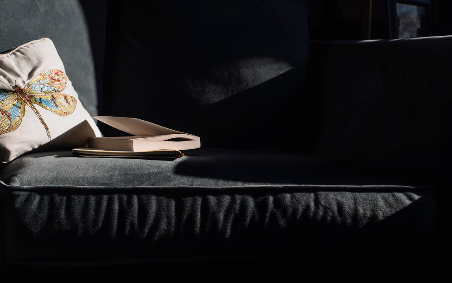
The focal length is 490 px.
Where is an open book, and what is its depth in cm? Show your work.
Position in the image: (140, 139)
Edge pixels: (74, 148), (200, 139)
Apparent span = √((200 − 74)² + (148 − 139)²) = 126 px
True span ≈ 21.0 cm
Depth = focal length × true span / apparent span = 490 × 21.0 / 126 = 81.7 cm
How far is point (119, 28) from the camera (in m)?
1.08
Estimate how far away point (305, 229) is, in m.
0.71
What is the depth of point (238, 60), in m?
1.05
